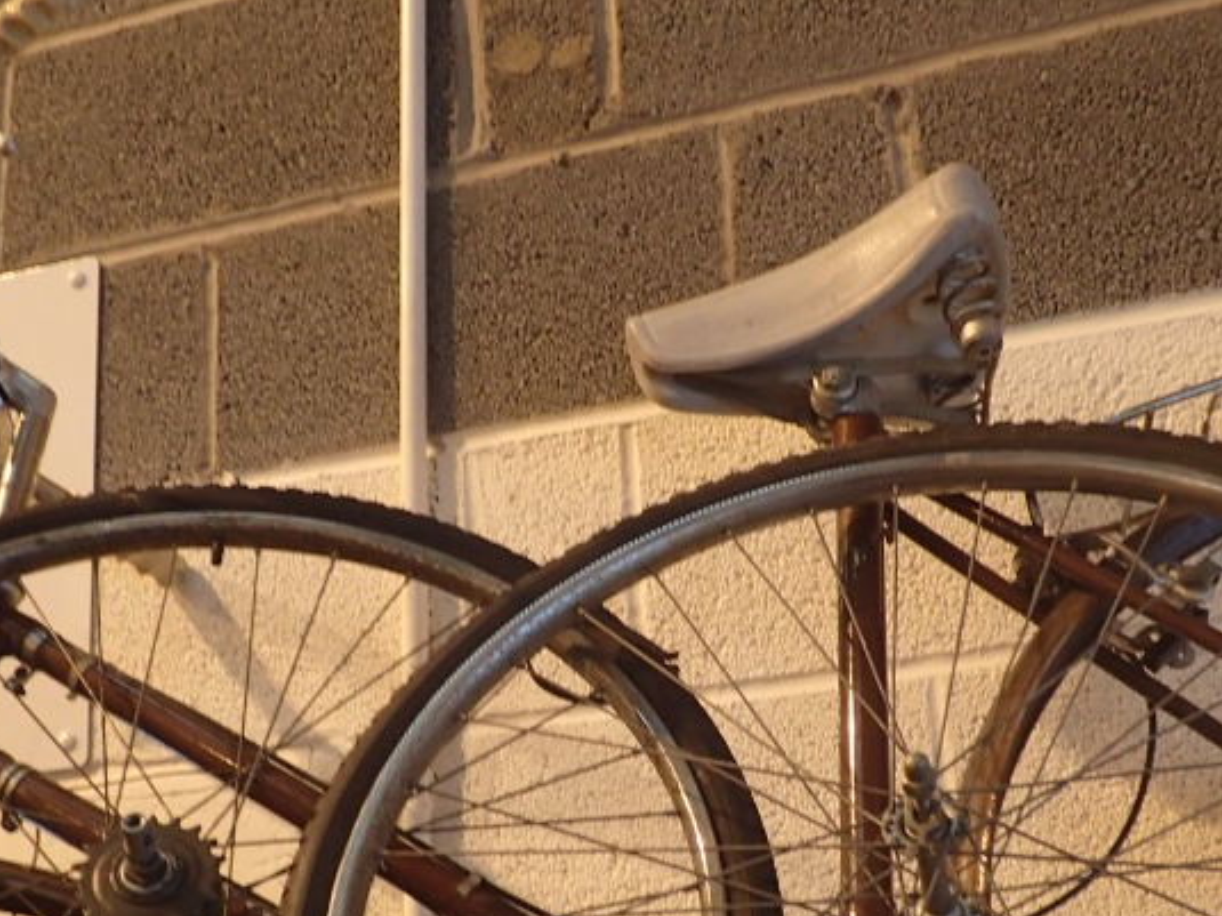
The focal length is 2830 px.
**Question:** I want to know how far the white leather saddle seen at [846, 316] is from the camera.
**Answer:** 143.0 centimeters.

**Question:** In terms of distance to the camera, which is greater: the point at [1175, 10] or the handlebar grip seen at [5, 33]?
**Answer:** The point at [1175, 10].

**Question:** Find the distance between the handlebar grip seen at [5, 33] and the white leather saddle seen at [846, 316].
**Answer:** 45.4 centimeters.

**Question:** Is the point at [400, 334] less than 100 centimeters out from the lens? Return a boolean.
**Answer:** False

